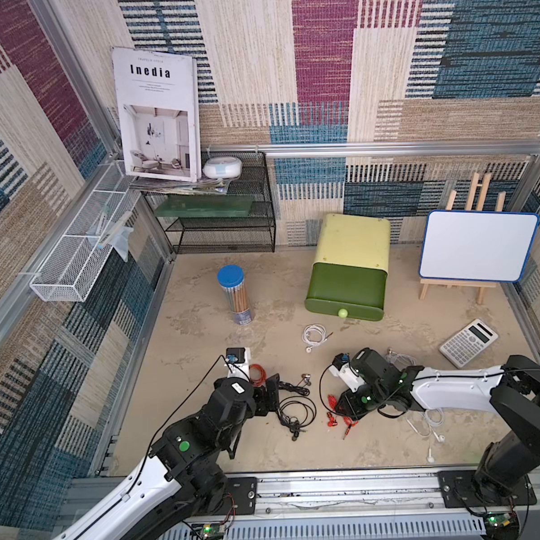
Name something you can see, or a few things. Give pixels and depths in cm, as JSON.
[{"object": "black wire shelf rack", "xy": [231, 209], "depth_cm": 95.5}, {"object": "blue-lid pencil canister", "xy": [231, 277], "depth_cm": 89.0}, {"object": "green three-drawer cabinet", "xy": [348, 276], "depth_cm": 91.6}, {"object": "Inedia magazine", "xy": [158, 92], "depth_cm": 77.2}, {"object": "white wire basket", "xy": [102, 225], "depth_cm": 80.2}, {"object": "white earphones near cabinet", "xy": [313, 334], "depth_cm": 100.4}]
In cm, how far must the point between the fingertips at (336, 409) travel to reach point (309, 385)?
9.5
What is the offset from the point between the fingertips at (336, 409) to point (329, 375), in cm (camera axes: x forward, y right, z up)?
-3.1, -1.9, 9.3
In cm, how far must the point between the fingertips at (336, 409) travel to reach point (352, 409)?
10.8
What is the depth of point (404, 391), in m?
0.64
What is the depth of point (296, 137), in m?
0.95
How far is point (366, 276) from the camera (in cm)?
91.1
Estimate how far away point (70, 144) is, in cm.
79.2
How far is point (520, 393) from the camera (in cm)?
51.7
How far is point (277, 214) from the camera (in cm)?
115.8
